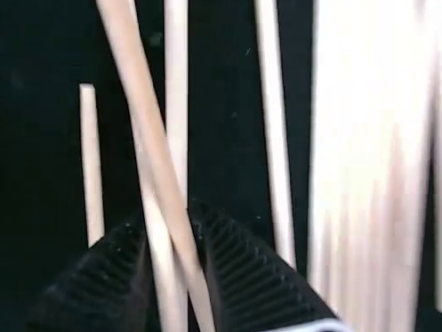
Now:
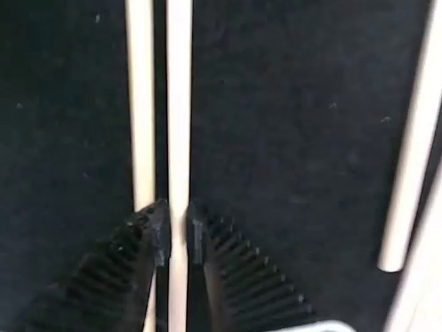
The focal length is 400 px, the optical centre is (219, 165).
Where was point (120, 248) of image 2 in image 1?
on the gripper
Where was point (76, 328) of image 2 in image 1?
on the gripper
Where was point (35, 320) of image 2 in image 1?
on the gripper
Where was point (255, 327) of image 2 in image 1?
on the gripper
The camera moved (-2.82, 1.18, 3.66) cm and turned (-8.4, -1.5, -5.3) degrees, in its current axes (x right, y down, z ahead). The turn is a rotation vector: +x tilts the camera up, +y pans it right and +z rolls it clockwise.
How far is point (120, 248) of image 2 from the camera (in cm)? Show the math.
Match in image 1: it moves with the camera, so can't triangulate
Estimated depth ≈ 10.6 cm
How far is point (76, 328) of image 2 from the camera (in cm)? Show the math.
Match in image 1: it moves with the camera, so can't triangulate
Estimated depth ≈ 8.1 cm
